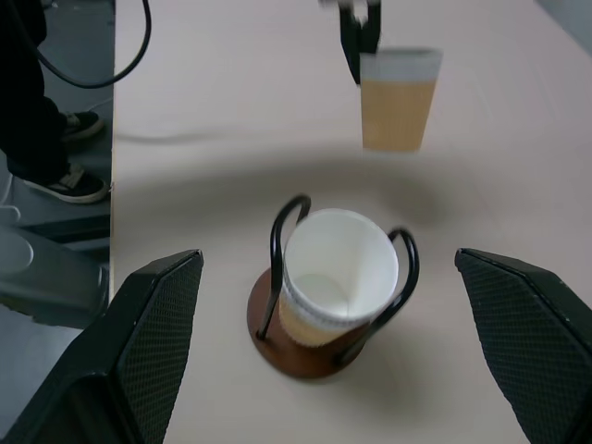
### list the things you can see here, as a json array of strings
["cup in a holder", "cup held by another gripper", "cup holder with brown base", "black gripper fingers", "white table", "black cable", "person's leg and shoes", "grey bin-like object"]

### How do the holder at (x=306, y=356) and the spot at (x=341, y=329) compare, which is closer to the camera?
The spot at (x=341, y=329).

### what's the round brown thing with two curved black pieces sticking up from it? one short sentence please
it looks like a cup holder with a round brown base.

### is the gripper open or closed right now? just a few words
it's open

### Depth estimate for the held cup at (x=398, y=98), please.
297 mm.

